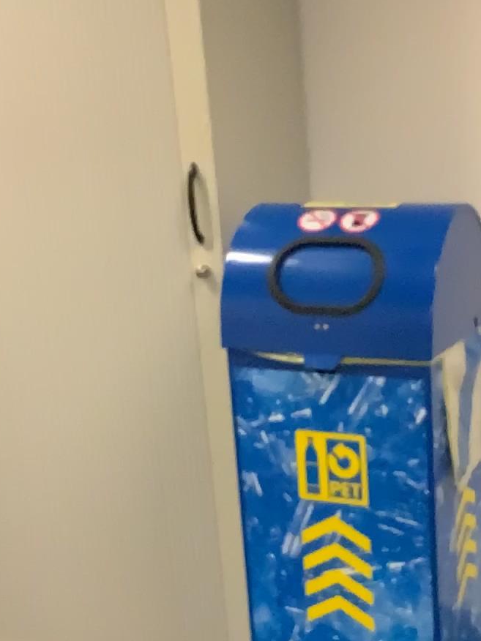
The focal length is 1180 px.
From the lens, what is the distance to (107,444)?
2.47 m

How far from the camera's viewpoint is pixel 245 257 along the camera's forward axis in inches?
78.2

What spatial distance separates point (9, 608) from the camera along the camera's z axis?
275 cm

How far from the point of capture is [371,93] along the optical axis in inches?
96.5

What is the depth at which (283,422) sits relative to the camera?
2.00 m

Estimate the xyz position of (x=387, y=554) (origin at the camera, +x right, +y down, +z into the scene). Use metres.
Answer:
(0.25, 0.40, 1.97)

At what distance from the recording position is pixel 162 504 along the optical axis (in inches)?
96.7

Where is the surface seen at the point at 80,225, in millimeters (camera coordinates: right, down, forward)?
(-315, -189, 2355)

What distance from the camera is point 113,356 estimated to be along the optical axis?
2.40 m

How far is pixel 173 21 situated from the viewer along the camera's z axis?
7.06 feet

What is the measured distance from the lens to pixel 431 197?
2.44 meters
